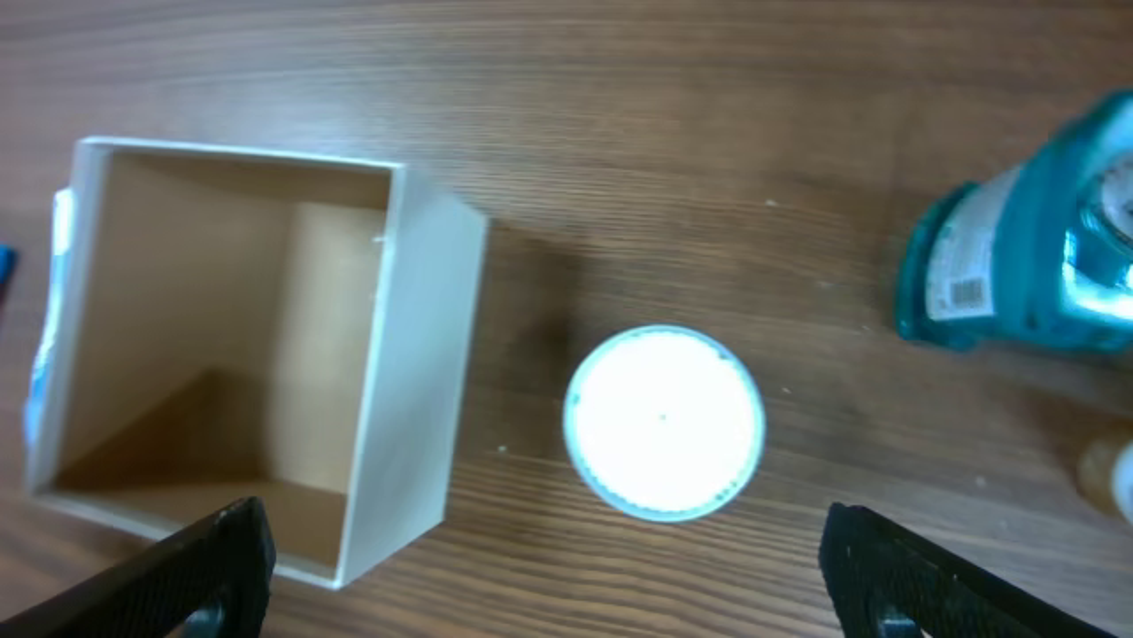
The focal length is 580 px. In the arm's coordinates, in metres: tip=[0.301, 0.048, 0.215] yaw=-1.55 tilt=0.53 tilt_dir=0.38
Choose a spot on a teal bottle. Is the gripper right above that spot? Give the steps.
Teal bottle: pixel (1017, 273)
Where the gripper would land: (631, 429)
Error right in the image ~ 0.123 m
Error up in the image ~ 0.055 m
Image right, in the arm's axes = (cos(yaw), sin(yaw)) = (cos(-1.55), sin(-1.55)) = (0.021, -1.000)
Image up, in the arm's axes = (-sin(yaw), cos(yaw)) = (1.000, 0.021)
Move = error right * image right + error up * image up = 0.123 * (0.021, -1.000) + 0.055 * (1.000, 0.021) = (0.058, -0.122) m
New position = tip + move = (0.301, 0.048) + (0.058, -0.122) = (0.359, -0.074) m
Distance to move = sqrt(0.058**2 + (-0.122)**2) = 0.135 m
Lined up (within 0.02 m)? 0.135 >= 0.02, so no
